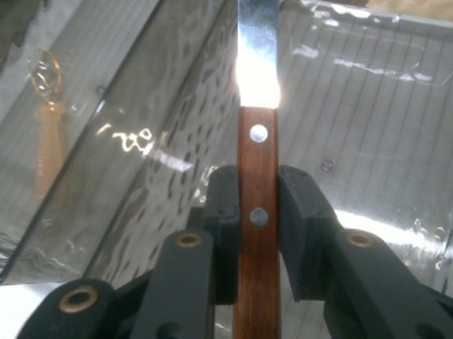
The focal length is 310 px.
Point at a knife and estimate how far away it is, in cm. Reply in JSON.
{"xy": [256, 311], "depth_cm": 8.1}
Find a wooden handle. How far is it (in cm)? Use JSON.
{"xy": [50, 158], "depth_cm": 23.3}
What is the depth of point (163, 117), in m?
0.207
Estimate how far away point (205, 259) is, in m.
0.060
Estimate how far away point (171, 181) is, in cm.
21.3
